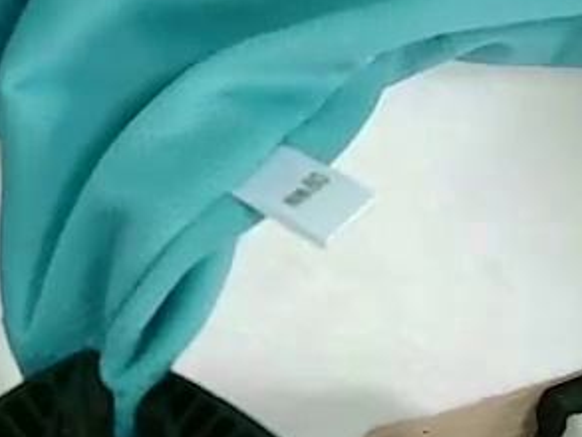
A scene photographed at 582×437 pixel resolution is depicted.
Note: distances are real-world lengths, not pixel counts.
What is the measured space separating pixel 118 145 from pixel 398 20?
51 mm

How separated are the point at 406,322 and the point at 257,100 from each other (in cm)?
8.7

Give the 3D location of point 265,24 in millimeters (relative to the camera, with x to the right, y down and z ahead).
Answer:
(-4, -30, 144)

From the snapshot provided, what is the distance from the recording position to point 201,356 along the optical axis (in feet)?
0.652

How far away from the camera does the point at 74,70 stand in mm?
134

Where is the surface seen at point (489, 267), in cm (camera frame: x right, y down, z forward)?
(4.3, 1.1, 20.9)

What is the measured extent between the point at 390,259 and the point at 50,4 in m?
0.098

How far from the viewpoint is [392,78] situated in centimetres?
16.2

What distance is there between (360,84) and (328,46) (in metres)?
0.012

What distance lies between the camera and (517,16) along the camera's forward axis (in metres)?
0.161

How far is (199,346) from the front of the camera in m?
0.197

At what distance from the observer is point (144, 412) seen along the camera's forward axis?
0.401 ft

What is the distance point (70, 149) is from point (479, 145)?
8.9cm

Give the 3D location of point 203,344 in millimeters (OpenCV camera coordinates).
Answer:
(-19, 28, 197)

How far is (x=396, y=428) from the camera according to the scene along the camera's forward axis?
0.758 feet

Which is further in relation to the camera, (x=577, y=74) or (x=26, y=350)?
(x=577, y=74)

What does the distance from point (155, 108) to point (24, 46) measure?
21 millimetres

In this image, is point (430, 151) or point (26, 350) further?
point (430, 151)

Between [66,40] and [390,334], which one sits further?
[390,334]

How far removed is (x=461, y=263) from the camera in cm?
20.6

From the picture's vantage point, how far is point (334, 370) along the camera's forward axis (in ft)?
0.700
